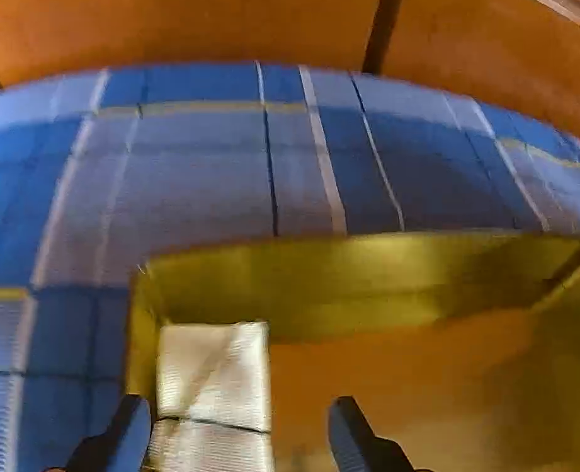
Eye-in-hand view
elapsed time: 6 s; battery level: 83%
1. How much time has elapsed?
6 seconds have elapsed.
2. Distance from camera: which is greater, the gold box at pixel (x=461, y=428) or the spot at pixel (x=520, y=264)? Format: JSON
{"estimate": "spot at pixel (x=520, y=264)"}
3. Can you estimate how far the gold box at pixel (x=461, y=428) is from the spot at pixel (x=250, y=201)? Use cm. No need to be exact. Format: JSON
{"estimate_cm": 17}
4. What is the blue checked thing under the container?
It looks like a plaid cloth.
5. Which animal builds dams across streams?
Beavers build dams across streams.
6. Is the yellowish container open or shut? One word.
Open
7. Give the depth of the spot at pixel (x=37, y=179) relative to the camera. Use cm. No need to be exact. Format: JSON
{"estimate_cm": 23}
8. Which is further off, the spot at pixel (x=250, y=201) or the spot at pixel (x=160, y=322)? Format: JSON
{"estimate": "spot at pixel (x=250, y=201)"}
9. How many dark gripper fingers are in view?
Two fingers.
